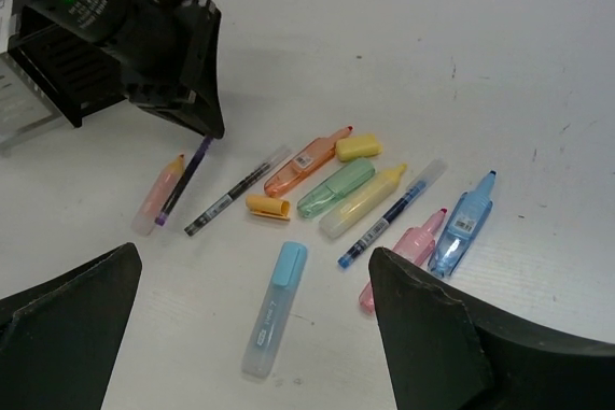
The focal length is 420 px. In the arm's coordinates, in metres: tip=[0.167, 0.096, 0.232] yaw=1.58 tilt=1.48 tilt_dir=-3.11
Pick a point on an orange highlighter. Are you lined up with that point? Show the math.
Orange highlighter: pixel (320, 151)
Where the gripper would land, going straight down: (333, 383)
Gap right in the picture ≈ 0.006 m (measured in the arm's xy plane; from this camera angle, the point appears left of the landing spot)
Gap up in the picture ≈ 0.222 m
Picture right, in the arm's axes = (cos(yaw), sin(yaw)) = (cos(1.58), sin(1.58)) = (-0.009, 1.000)
Picture up, in the arm's axes = (-sin(yaw), cos(yaw)) = (-1.000, -0.009)
Move = gap right × picture right + gap up × picture up = 0.006 × (-0.009, 1.000) + 0.222 × (-1.000, -0.009) = (-0.222, 0.004) m
New position = tip + move = (0.167, 0.096) + (-0.222, 0.004) = (-0.055, 0.100) m
Length of the move = √((-0.222)² + 0.004²) = 0.222 m
Lined up (within 0.02 m)? 0.222 ≥ 0.02, so no
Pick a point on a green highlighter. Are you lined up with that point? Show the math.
Green highlighter: pixel (359, 170)
Where the gripper would land, going straight down: (333, 383)
Gap right in the picture ≈ 0.042 m
Gap up in the picture ≈ 0.191 m
Picture right, in the arm's axes = (cos(yaw), sin(yaw)) = (cos(1.58), sin(1.58)) = (-0.009, 1.000)
Picture up, in the arm's axes = (-sin(yaw), cos(yaw)) = (-1.000, -0.009)
Move = gap right × picture right + gap up × picture up = 0.042 × (-0.009, 1.000) + 0.191 × (-1.000, -0.009) = (-0.191, 0.040) m
New position = tip + move = (0.167, 0.096) + (-0.191, 0.040) = (-0.024, 0.136) m
Length of the move = √((-0.191)² + 0.040²) = 0.195 m
Lined up (within 0.02 m)? 0.195 ≥ 0.02, so no
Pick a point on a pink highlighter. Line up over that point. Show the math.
Pink highlighter: pixel (416, 244)
Where the gripper would land, going straight down: (333, 383)
Gap right in the picture ≈ 0.080 m
Gap up in the picture ≈ 0.104 m
Picture right, in the arm's axes = (cos(yaw), sin(yaw)) = (cos(1.58), sin(1.58)) = (-0.009, 1.000)
Picture up, in the arm's axes = (-sin(yaw), cos(yaw)) = (-1.000, -0.009)
Move = gap right × picture right + gap up × picture up = 0.080 × (-0.009, 1.000) + 0.104 × (-1.000, -0.009) = (-0.105, 0.079) m
New position = tip + move = (0.167, 0.096) + (-0.105, 0.079) = (0.062, 0.175) m
Length of the move = √((-0.105)² + 0.079²) = 0.131 m
Lined up before the move (within 0.02 m)? 0.131 ≥ 0.02, so no
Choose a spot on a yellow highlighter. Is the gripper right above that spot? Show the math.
Yellow highlighter: pixel (365, 199)
Where the gripper would land, going straight down: (333, 383)
Gap right in the picture ≈ 0.044 m
Gap up in the picture ≈ 0.157 m
Picture right, in the arm's axes = (cos(yaw), sin(yaw)) = (cos(1.58), sin(1.58)) = (-0.009, 1.000)
Picture up, in the arm's axes = (-sin(yaw), cos(yaw)) = (-1.000, -0.009)
Move = gap right × picture right + gap up × picture up = 0.044 × (-0.009, 1.000) + 0.157 × (-1.000, -0.009) = (-0.157, 0.043) m
New position = tip + move = (0.167, 0.096) + (-0.157, 0.043) = (0.010, 0.139) m
Length of the move = √((-0.157)² + 0.043²) = 0.163 m
Lined up (within 0.02 m)? 0.163 ≥ 0.02, so no
